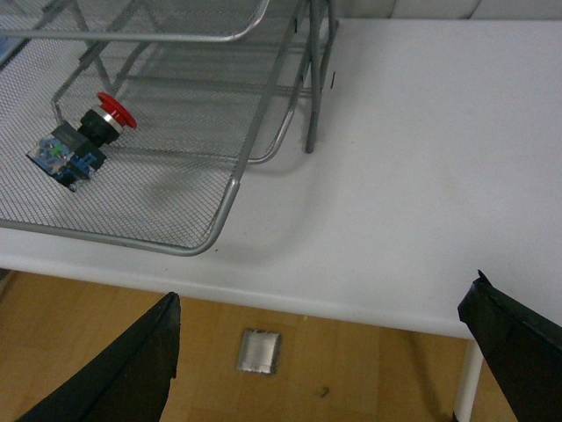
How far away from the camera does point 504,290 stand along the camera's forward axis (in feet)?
0.96

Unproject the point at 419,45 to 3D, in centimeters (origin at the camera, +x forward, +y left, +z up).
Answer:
(49.8, -19.8, 24.4)

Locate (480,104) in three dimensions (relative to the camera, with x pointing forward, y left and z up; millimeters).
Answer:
(421, -242, 135)

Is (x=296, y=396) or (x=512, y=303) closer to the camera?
(x=512, y=303)

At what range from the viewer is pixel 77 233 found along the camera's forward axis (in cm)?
24.9

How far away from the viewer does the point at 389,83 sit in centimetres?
45.6

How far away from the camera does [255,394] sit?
3.191 feet

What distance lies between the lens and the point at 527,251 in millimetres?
309

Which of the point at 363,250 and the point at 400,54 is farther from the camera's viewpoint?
the point at 400,54

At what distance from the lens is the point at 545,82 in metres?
0.43

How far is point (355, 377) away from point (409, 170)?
78.5 cm

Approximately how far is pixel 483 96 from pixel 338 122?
0.18 metres

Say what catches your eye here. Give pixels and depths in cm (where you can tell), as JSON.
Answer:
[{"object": "small metal plate", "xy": [260, 351]}, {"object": "wooden floor", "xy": [370, 368], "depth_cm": 98.1}]

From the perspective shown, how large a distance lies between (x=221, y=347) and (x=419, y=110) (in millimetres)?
897

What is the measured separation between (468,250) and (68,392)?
326 millimetres

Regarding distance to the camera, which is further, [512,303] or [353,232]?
[353,232]

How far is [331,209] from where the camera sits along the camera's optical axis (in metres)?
0.35

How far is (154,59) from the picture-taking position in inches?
18.85
